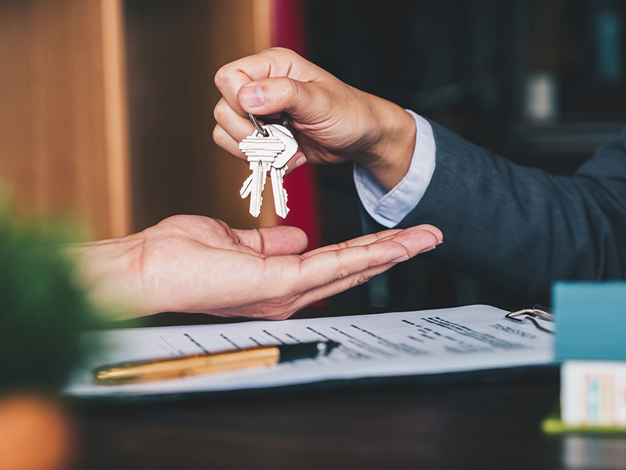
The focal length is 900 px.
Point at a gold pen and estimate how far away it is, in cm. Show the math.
Pixel: (208, 362)
Endpoints: (93, 378), (337, 345)
Apparent size = √((337 − 93)² + (378 − 345)²) = 246 px
Real size ≈ 12.0 cm
Depth = focal length × real size ÷ apparent size = 900 × 12.0 ÷ 246 = 43.9 cm
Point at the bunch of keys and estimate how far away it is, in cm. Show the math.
Pixel: (266, 160)
Endpoints: (257, 216), (270, 124)
Apparent size = √((270 − 257)² + (216 − 124)²) = 93 px
Real size ≈ 6.2 cm
Depth = focal length × real size ÷ apparent size = 900 × 6.2 ÷ 93 = 60.0 cm
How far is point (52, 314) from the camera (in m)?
0.413
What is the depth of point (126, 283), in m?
0.552
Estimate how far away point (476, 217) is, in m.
0.694
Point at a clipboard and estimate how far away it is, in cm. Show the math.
Pixel: (352, 364)
Endpoints: (74, 376), (552, 341)
Apparent size = √((552 − 74)² + (376 − 341)²) = 479 px
Real size ≈ 25.1 cm
Depth = focal length × real size ÷ apparent size = 900 × 25.1 ÷ 479 = 47.2 cm
